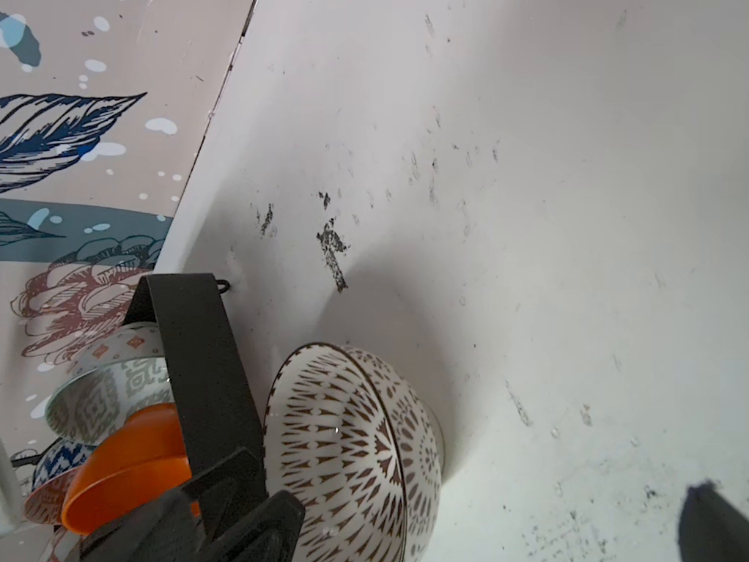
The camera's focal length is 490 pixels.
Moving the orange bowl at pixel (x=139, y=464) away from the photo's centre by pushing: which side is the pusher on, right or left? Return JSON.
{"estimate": "right"}
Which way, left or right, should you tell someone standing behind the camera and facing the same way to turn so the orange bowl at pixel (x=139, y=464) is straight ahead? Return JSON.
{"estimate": "left"}
